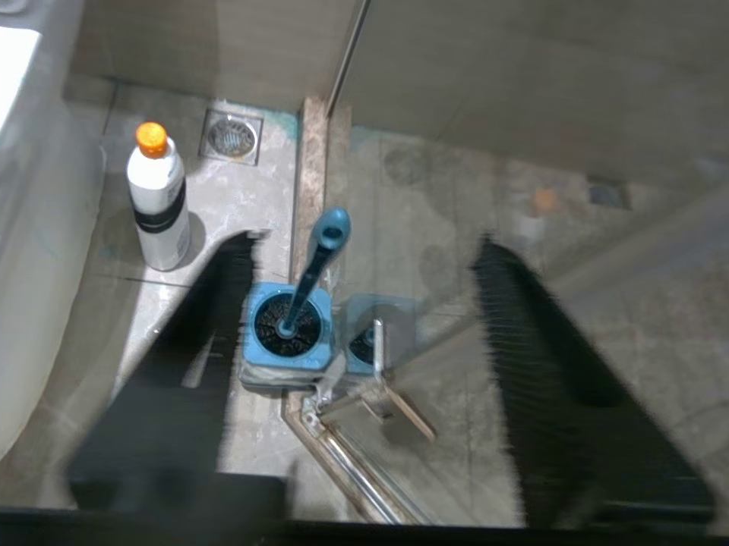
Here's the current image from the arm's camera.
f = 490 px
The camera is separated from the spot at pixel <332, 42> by 0.724 m.
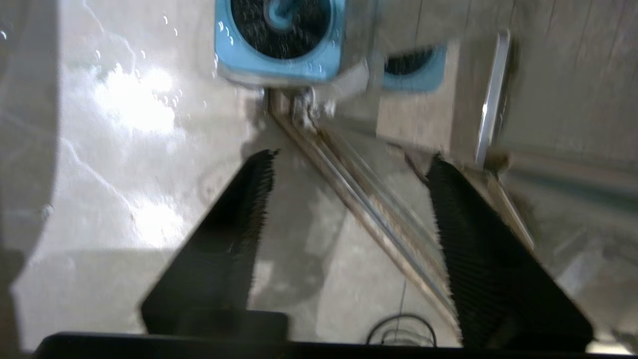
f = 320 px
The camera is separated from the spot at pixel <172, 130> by 0.387 m.
